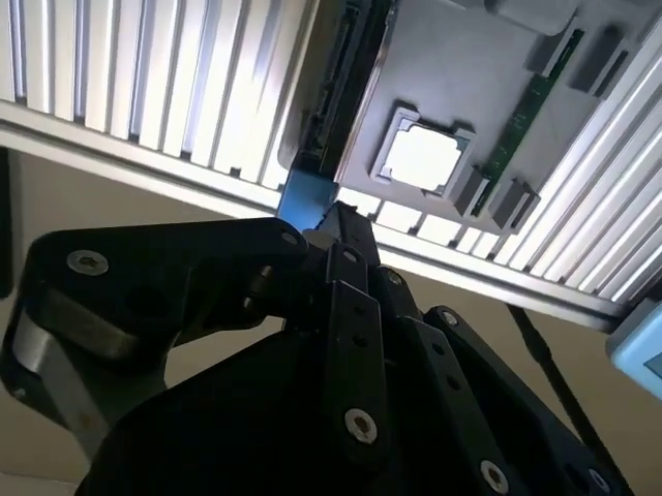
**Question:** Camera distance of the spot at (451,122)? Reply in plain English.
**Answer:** The camera is separated from the spot at (451,122) by 0.300 m.

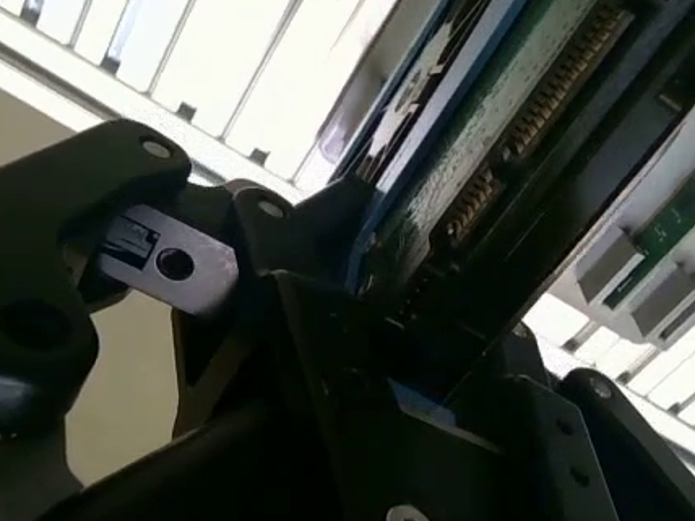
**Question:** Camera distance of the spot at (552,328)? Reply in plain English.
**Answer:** The camera is separated from the spot at (552,328) by 0.349 m.

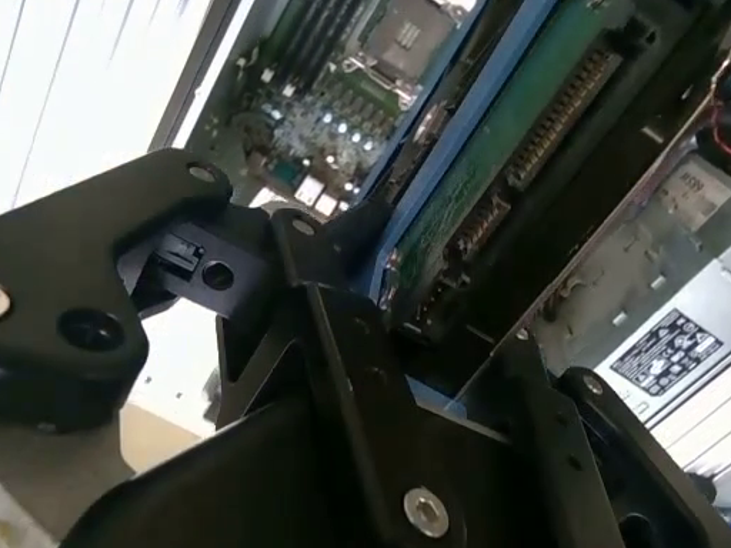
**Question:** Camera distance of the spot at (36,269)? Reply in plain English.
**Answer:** The camera is separated from the spot at (36,269) by 0.071 m.

